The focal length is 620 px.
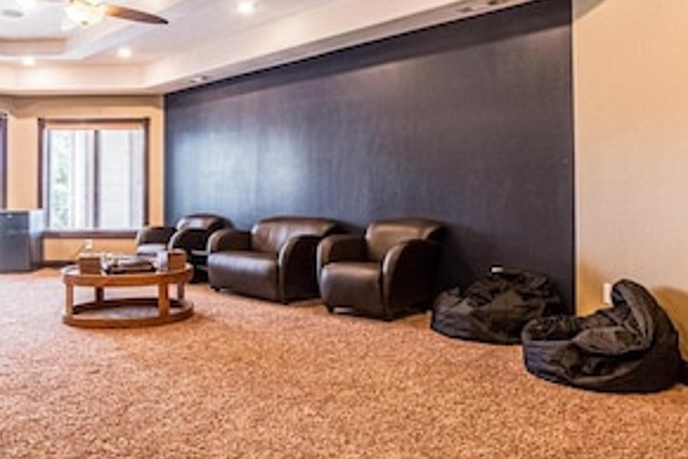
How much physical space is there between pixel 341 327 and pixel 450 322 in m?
0.77

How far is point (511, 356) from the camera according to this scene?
12.9 ft

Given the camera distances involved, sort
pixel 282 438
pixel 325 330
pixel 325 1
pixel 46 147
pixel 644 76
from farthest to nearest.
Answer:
pixel 46 147 > pixel 325 1 > pixel 325 330 > pixel 644 76 > pixel 282 438

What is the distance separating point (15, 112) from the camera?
7920 mm

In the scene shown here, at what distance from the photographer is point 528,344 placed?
11.7ft

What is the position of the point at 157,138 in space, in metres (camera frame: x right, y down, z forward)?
(-2.64, -1.28, 8.26)

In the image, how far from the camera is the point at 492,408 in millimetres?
2938

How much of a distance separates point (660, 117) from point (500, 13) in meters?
1.87

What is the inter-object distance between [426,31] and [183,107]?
3.80m

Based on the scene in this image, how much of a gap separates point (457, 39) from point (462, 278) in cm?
201

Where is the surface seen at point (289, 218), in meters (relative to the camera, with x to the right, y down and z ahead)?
(-0.60, -0.12, 6.34)

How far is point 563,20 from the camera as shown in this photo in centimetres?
462

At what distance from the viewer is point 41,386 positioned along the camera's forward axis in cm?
296

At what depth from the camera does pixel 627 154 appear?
390 cm

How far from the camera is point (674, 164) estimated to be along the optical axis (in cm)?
348

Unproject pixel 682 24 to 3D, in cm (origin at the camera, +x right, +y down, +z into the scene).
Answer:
(171, -107, 338)

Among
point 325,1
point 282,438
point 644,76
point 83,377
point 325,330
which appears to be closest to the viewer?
point 282,438

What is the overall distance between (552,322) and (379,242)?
1.96 meters

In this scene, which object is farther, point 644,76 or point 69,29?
point 69,29

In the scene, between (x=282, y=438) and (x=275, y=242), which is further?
(x=275, y=242)

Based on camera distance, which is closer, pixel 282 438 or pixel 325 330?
pixel 282 438

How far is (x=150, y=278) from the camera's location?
4.44 metres

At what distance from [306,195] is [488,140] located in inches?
84.4
